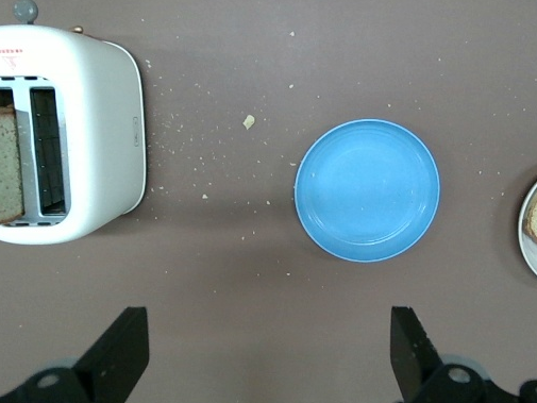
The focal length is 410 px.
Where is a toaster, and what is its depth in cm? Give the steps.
Position in the image: (72, 85)
Edges: (44, 26), (60, 242)
Apparent size = √((60 - 44)² + (242 - 26)²) = 217 px
Actual size ≈ 21.5 cm
Distance from the camera = focal length · actual size / apparent size = 410 · 21.5 / 217 = 40.6 cm
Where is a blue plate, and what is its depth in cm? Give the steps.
Position in the image: (368, 181)
Edges: (295, 190), (439, 190)
Apparent size = 439 - 295 = 144 px
Actual size ≈ 19.9 cm
Distance from the camera = focal length · actual size / apparent size = 410 · 19.9 / 144 = 56.7 cm
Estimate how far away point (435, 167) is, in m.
0.556
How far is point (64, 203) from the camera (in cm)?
43.2
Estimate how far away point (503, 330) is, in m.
0.617
